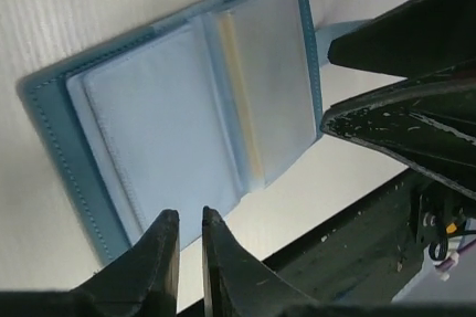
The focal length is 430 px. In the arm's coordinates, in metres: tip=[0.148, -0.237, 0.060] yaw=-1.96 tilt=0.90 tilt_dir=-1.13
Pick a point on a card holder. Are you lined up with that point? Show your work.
Card holder: at (182, 116)
Spot straight below the gripper: (126, 191)
Gap right in the picture ≈ 0.029 m
Gap up in the picture ≈ 0.028 m
Picture right, in the arm's axes = (cos(yaw), sin(yaw)) = (cos(-1.96), sin(-1.96)) = (-0.379, -0.925)
Picture up, in the arm's axes = (-sin(yaw), cos(yaw)) = (0.925, -0.379)
Move = gap right × picture right + gap up × picture up = 0.029 × (-0.379, -0.925) + 0.028 × (0.925, -0.379) = (0.015, -0.037) m
New position = tip + move = (0.148, -0.237) + (0.015, -0.037) = (0.163, -0.274) m
Length of the move = √(0.015² + (-0.037)²) = 0.040 m
Lined up (within 0.02 m)? 0.040 ≥ 0.02, so no
